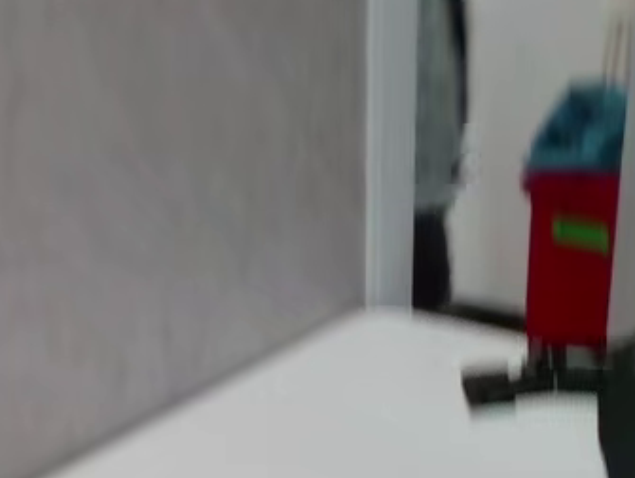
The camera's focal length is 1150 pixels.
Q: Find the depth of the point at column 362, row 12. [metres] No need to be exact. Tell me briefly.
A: The camera is separated from the point at column 362, row 12 by 0.49 m.
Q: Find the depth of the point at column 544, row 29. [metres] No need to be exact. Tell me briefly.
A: The camera is separated from the point at column 544, row 29 by 1.25 m.
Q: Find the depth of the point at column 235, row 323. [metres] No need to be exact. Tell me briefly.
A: The camera is separated from the point at column 235, row 323 by 0.45 m.
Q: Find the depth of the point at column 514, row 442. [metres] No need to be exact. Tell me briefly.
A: The camera is separated from the point at column 514, row 442 by 0.39 m.
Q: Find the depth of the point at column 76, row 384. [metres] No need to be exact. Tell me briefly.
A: The camera is separated from the point at column 76, row 384 by 0.38 m.
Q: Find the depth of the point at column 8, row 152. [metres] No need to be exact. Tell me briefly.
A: The camera is separated from the point at column 8, row 152 by 0.34 m.
